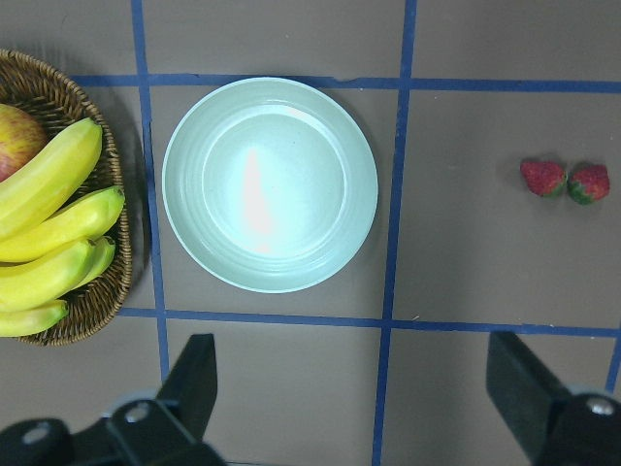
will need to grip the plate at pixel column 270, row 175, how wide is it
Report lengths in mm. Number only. 196
